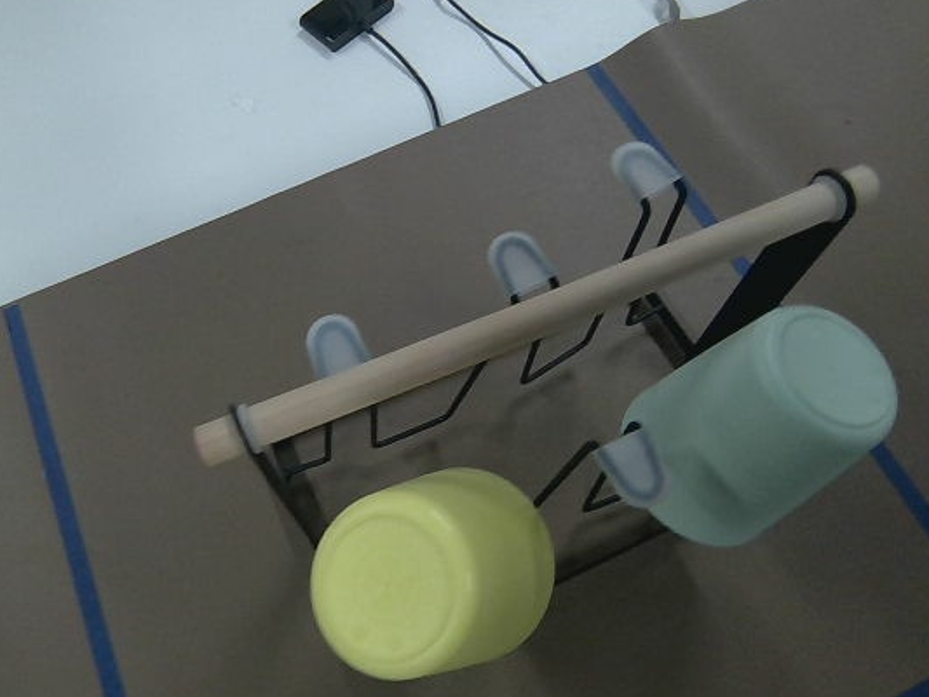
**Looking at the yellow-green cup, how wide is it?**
The yellow-green cup measures 0.061 meters across.

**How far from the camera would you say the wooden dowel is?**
The distance from the camera to the wooden dowel comes out to 0.273 meters.

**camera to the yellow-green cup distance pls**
From the lens, the yellow-green cup is about 0.254 meters away.

